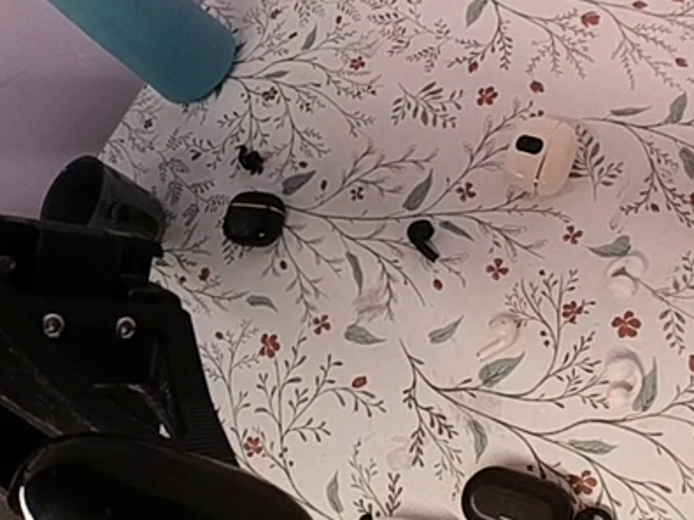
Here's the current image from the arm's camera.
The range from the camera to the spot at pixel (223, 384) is 454 mm.
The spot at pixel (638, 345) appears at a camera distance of 327 mm.
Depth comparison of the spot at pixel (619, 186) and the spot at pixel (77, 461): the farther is the spot at pixel (619, 186).
